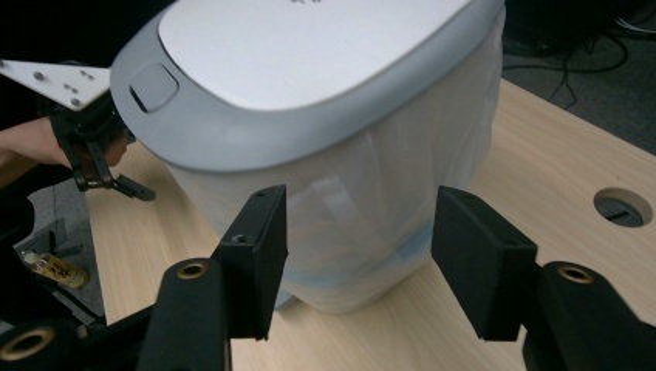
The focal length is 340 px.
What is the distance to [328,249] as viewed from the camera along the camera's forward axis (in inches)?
7.42

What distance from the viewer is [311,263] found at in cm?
20.4

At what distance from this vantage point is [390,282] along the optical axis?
28.3cm

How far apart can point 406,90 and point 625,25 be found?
76.23 inches

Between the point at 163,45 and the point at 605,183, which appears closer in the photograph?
the point at 163,45

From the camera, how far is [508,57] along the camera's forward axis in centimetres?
148.8

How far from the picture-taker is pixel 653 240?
0.316 meters

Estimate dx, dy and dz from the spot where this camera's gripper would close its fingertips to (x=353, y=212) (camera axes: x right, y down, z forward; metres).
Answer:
(0.004, 0.005, 0.053)

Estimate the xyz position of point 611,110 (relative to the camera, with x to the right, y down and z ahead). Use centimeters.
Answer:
(104.5, -27.9, 122.0)

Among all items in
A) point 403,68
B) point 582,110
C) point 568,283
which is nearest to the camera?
point 568,283

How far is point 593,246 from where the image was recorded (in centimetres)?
32.2

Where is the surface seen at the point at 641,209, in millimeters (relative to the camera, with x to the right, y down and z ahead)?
(325, 24, 344)

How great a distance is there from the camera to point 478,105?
0.182 m

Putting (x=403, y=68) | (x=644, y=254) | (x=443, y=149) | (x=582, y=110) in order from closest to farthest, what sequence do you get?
(x=403, y=68), (x=443, y=149), (x=644, y=254), (x=582, y=110)

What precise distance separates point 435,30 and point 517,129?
0.337 meters

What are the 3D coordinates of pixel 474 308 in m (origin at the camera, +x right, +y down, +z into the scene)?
(0.035, 0.029, 0.078)

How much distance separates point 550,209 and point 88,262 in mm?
1493

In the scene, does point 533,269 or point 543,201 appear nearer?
point 533,269

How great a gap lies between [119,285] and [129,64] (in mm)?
308

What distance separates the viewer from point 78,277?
116.8 cm

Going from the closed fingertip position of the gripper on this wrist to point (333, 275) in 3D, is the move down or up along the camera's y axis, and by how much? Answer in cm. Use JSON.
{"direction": "down", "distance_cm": 5.0}

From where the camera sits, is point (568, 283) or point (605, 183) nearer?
point (568, 283)

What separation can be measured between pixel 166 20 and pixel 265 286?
0.650 ft

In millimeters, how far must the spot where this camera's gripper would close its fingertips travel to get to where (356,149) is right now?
37

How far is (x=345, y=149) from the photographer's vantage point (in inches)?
5.42

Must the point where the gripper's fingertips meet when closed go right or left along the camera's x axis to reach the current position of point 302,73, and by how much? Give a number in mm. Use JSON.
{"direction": "left", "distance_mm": 19}

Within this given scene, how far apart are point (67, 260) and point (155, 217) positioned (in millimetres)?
1177
